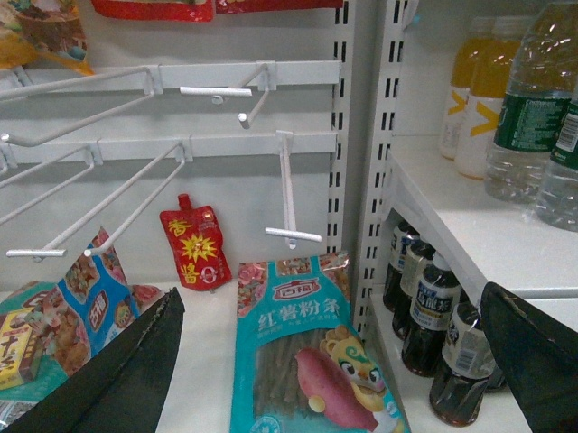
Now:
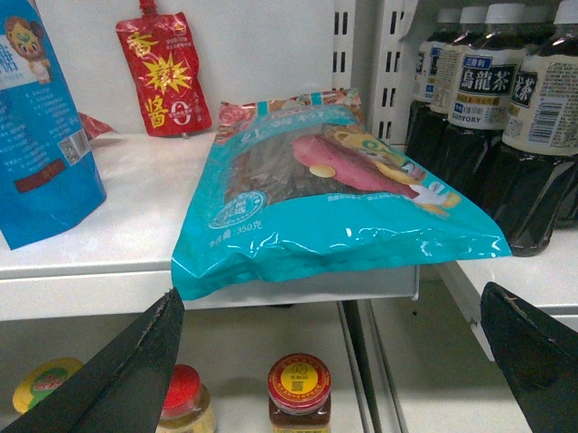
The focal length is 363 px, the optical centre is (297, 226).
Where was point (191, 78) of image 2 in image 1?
[216, 249]
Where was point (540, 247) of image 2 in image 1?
[471, 422]
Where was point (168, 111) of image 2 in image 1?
[199, 274]
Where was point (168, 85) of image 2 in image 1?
[199, 255]
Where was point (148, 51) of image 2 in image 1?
[184, 232]
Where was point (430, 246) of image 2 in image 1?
out of view
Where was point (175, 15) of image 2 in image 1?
[205, 207]
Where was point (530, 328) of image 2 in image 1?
on the gripper
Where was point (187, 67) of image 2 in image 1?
[213, 241]
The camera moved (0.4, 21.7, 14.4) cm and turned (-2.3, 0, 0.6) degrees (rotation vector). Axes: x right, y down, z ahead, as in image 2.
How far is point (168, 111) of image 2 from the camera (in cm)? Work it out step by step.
In image 1: (199, 274)
Lens distortion: small
Without the rotation = (199, 274) rotated by (2.3, 0, -0.6) degrees = (200, 260)
Shift in y = 260 − 111 = 149 px
Pixels from centre = 260 − 226 = 34 px
Depth = (focal length × move down − pixels from centre × move ahead) / shift = (363 × 21.7 − 34 × 14.4) / 149 = (7877.1 − 489.6) / 149 = 7387.5 / 149 = 49.6 cm
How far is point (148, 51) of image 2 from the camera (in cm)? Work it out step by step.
In image 1: (184, 232)
Lens distortion: small
Without the rotation = (184, 232) rotated by (2.3, 0, -0.6) degrees = (184, 219)
Shift in y = 219 − 51 = 168 px
Pixels from centre = 219 − 226 = -7 px
Depth = (focal length × move down − pixels from centre × move ahead) / shift = (363 × 21.7 − (-7) × 14.4) / 168 = (7877.1 − (-100.8)) / 168 = 7977.9 / 168 = 47.5 cm
